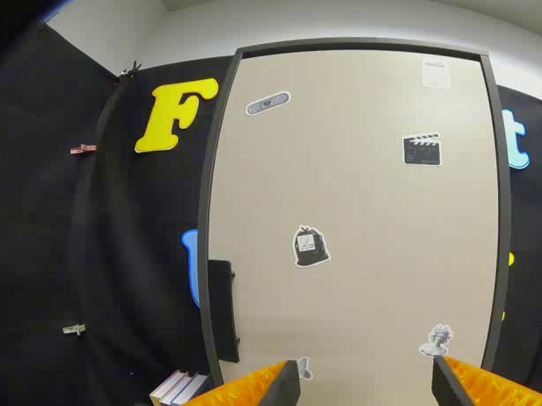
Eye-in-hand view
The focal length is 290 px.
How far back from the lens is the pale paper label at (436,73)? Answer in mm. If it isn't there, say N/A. About 294 millimetres from the camera.
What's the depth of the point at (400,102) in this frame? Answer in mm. Maybe 303 millimetres.
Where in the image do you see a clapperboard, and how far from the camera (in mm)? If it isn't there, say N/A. (421,149), 286 millimetres
